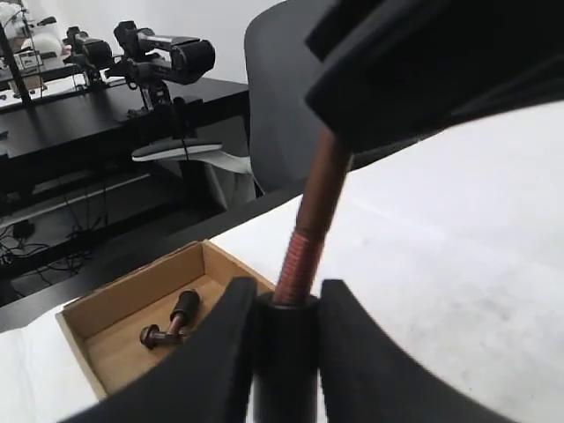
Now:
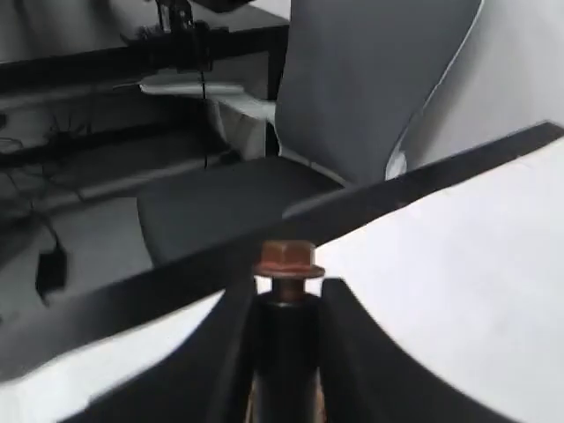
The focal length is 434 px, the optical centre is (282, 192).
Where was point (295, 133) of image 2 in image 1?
[269, 173]
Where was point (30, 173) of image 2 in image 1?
[55, 266]
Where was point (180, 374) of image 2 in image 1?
on the gripper
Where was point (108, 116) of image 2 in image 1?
[122, 206]
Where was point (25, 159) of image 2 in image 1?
[51, 254]
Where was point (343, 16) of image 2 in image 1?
[283, 68]
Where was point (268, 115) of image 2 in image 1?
[247, 166]
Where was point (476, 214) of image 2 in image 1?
[375, 174]
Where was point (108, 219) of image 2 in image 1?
hidden
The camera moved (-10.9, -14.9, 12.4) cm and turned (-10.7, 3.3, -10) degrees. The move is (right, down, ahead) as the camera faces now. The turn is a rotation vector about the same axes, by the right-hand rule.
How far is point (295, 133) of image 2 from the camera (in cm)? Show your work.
In image 1: (269, 173)
Lens distortion: small
With the camera's turn undone = (269, 173) rotated by (10.7, -3.3, 10) degrees = (254, 86)
Shift in y = 86 - 133 = -47 px
Pixels from centre = 86 - 192 = -106 px
Depth = (focal length * move down - pixels from centre * move ahead) / shift = (434 * (-14.9) - (-106) * 12.4) / (-47) = (-6466.6 - (-1314.4)) / (-47) = -5152.2 / (-47) = 109.6 cm
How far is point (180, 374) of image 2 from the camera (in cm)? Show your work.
In image 1: it moves with the camera, so can't triangulate
Depth by eye ≈ 7.1 cm
